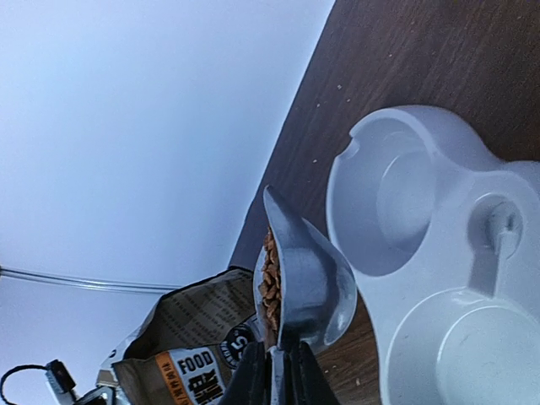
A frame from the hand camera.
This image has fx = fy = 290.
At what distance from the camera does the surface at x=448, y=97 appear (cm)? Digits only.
19.6
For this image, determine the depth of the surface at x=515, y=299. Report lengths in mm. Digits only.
96
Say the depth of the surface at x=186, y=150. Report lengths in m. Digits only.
0.595
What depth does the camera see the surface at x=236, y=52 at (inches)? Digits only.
17.9
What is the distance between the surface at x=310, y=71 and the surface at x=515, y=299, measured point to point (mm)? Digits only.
449
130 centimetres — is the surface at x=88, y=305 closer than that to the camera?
yes
